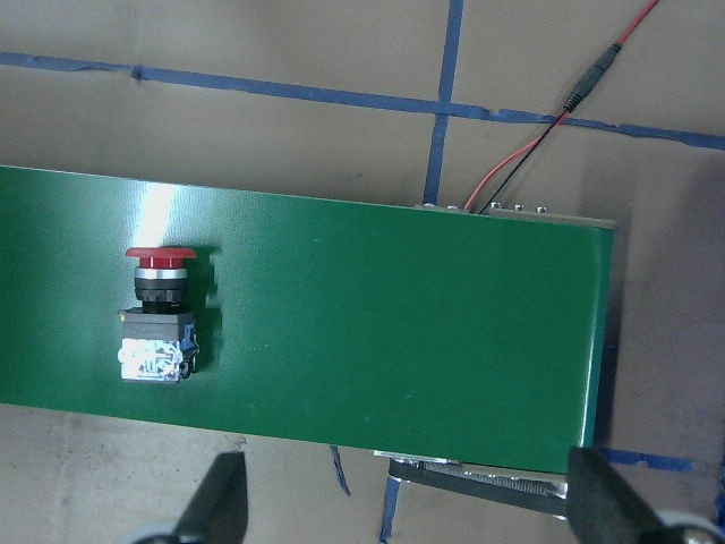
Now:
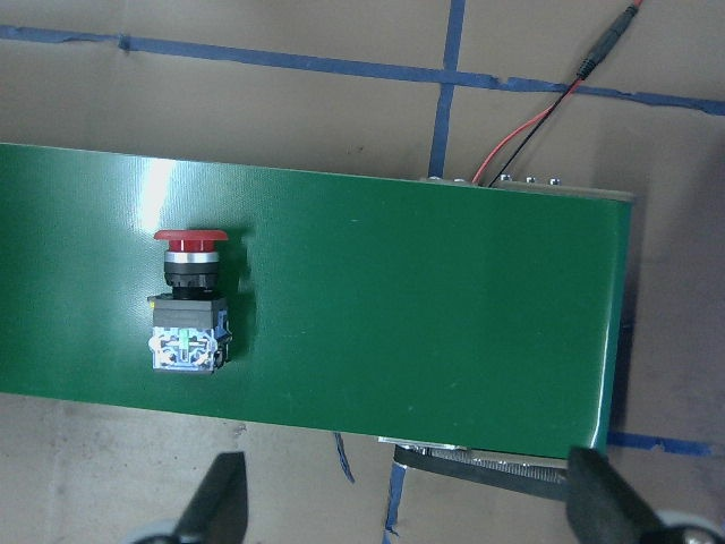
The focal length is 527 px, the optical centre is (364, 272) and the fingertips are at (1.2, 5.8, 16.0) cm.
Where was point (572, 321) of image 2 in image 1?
[556, 340]
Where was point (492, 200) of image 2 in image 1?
[477, 226]
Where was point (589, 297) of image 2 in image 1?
[573, 318]
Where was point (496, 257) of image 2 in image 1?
[482, 281]
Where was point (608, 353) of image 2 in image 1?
[592, 371]
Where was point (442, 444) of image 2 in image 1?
[433, 458]
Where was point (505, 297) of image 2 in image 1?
[491, 318]
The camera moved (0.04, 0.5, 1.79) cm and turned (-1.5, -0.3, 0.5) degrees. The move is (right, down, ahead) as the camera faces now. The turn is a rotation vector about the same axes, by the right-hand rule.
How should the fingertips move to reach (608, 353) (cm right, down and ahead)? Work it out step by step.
In image 1: (592, 371)
Lens distortion: small
Without the rotation = (592, 371) rotated by (1.5, 0.3, -0.5) degrees = (595, 355)
Disparity in x = 595 - 608 = -13 px
Pixels from centre = 595 - 364 = 231 px
Depth = (focal length * move right - pixels from centre * move ahead) / disparity = (527 * 0.04 - 231 * 1.79) / (-13) = (21.08 - 413.49) / (-13) = -392.41 / (-13) = 30.2 cm
Right of the camera = (x - centre x) * depth / focal length = (608 - 364) * 30.2 / 527 = 14.0 cm
Down from the camera = (y - centre y) * depth / focal length = (353 - 272) * 30.2 / 527 = 4.6 cm
From the fingertips = (right, down, depth) - fingertips = (14.0, 4.6, 30.2) - (1.2, 5.8, 16.0) = (12.8, -1.2, 14.2) cm
Between the fingers? no
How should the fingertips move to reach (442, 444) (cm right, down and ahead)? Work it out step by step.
In image 1: (433, 458)
Lens distortion: small
Without the rotation = (433, 458) rotated by (1.5, 0.3, -0.5) degrees = (437, 442)
Disparity in x = 437 - 442 = -5 px, too small to triangulate
Depth ~ 30.7 cm
Right of the camera = (x - centre x) * depth / focal length = (442 - 364) * 30.7 / 527 = 4.5 cm
Down from the camera = (y - centre y) * depth / focal length = (444 - 272) * 30.7 / 527 = 10.0 cm
From the fingertips = (right, down, depth) - fingertips = (4.5, 10.0, 30.7) - (1.2, 5.8, 16.0) = (3.3, 4.2, 14.7) cm
Between the fingers? no
